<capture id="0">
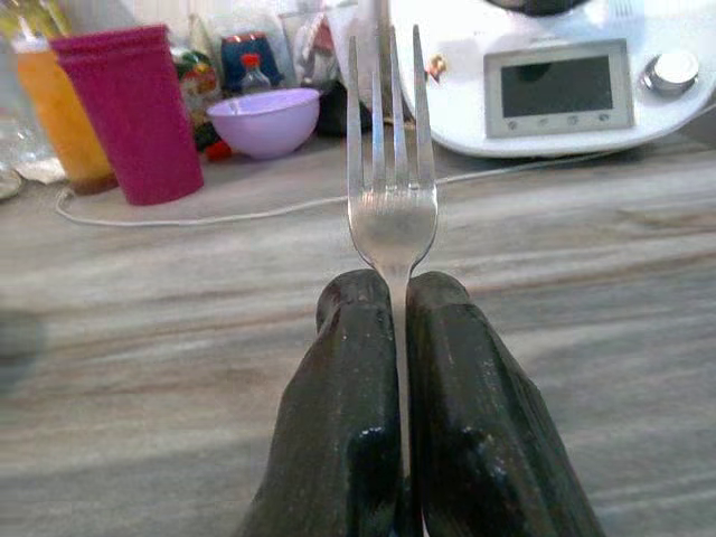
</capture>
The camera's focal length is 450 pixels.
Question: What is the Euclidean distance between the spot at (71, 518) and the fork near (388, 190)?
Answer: approx. 159 mm

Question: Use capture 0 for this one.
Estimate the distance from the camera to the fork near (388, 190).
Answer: approx. 120 mm

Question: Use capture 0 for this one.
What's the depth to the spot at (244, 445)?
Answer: approx. 177 mm

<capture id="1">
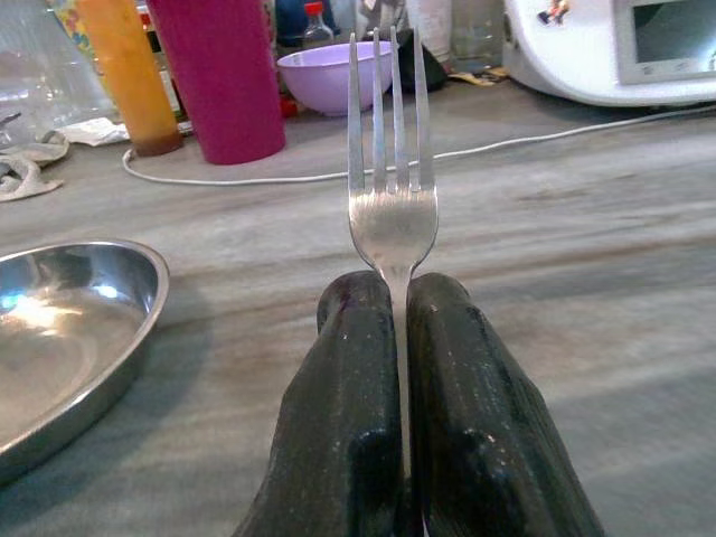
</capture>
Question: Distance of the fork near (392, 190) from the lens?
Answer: approx. 120 mm

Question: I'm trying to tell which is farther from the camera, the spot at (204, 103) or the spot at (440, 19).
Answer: the spot at (440, 19)

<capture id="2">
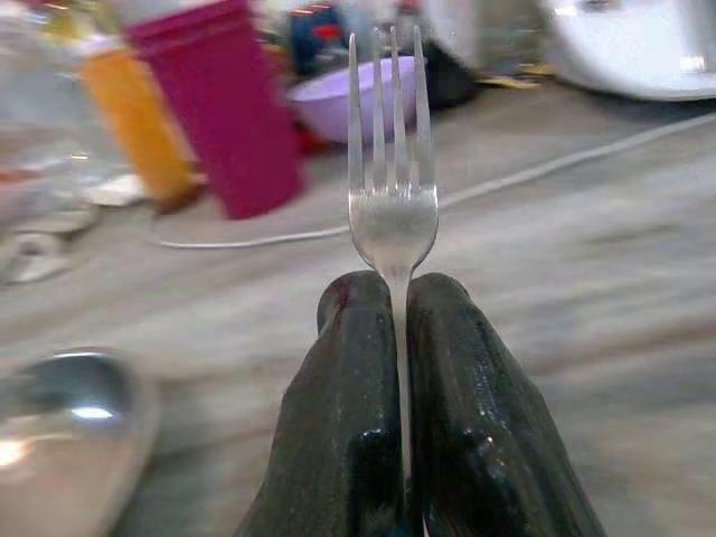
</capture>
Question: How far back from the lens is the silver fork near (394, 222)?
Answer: approx. 115 mm

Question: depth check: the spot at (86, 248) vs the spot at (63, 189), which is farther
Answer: the spot at (63, 189)

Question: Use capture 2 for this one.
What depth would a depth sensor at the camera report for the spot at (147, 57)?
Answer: approx. 317 mm

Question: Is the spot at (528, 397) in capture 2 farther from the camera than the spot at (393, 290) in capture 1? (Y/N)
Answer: N

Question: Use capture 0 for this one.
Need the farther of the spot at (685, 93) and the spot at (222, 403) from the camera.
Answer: the spot at (685, 93)

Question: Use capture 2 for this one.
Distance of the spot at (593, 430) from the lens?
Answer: approx. 141 mm

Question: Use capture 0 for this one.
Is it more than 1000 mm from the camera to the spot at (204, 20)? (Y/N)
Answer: N

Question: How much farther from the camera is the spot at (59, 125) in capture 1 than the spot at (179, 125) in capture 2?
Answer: 243 mm

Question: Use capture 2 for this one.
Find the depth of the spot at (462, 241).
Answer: approx. 257 mm

